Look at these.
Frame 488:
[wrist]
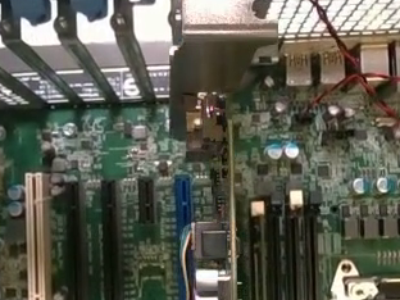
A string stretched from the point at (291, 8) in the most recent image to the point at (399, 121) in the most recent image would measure 4.2 in.
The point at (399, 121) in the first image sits 11.4 in from the camera.
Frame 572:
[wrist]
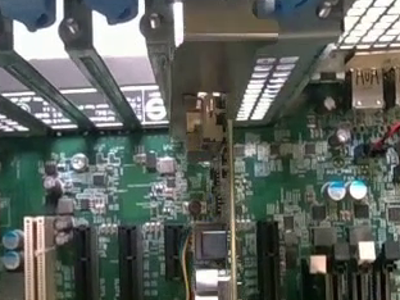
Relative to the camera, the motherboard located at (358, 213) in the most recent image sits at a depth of 9.0 in.
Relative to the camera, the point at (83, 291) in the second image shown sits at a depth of 8.7 in.
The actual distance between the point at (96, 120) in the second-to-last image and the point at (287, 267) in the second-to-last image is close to 5.3 in.
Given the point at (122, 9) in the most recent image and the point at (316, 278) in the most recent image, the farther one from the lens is the point at (316, 278) in the most recent image.
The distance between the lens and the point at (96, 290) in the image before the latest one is 10.8 in.
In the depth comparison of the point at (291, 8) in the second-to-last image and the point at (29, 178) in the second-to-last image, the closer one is the point at (291, 8) in the second-to-last image.
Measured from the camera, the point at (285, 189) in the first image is 11.2 in away.
